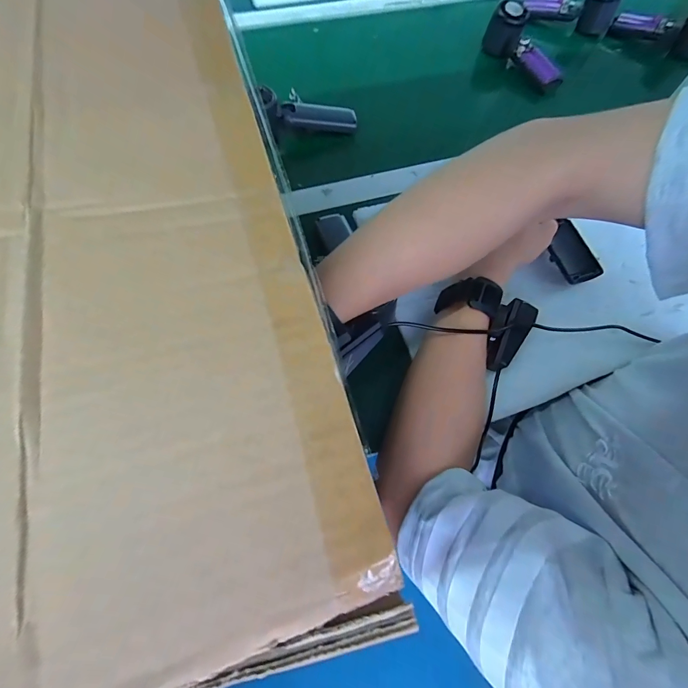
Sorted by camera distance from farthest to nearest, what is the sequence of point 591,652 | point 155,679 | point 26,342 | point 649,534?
point 649,534 > point 591,652 > point 26,342 > point 155,679

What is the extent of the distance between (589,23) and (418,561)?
907 mm

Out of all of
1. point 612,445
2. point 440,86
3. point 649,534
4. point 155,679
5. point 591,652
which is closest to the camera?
point 155,679

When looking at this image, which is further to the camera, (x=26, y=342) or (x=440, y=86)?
(x=440, y=86)

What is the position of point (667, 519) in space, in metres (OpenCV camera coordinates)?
(0.166, 0.090, 0.177)

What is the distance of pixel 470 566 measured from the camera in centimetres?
19.9

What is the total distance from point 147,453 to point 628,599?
220 mm

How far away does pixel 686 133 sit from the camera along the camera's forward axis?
174mm

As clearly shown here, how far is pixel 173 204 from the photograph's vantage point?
158 mm

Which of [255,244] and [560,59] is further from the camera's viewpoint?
[560,59]

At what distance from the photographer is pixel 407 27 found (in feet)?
2.112

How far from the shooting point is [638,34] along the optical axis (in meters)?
0.618

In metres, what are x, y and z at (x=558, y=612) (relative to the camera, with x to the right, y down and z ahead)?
(0.100, 0.125, 0.161)

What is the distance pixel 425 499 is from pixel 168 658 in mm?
183

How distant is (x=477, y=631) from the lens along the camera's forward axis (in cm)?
18.6

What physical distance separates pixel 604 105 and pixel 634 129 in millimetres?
692

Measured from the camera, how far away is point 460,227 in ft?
0.805

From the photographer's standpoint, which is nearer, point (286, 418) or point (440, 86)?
point (286, 418)

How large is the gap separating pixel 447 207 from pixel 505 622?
9.71 inches

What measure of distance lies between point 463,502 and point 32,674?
8.26 inches

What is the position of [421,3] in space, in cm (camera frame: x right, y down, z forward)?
(14.7, -64.8, 66.0)

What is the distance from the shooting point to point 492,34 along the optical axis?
22.57 inches

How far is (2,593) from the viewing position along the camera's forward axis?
0.310ft
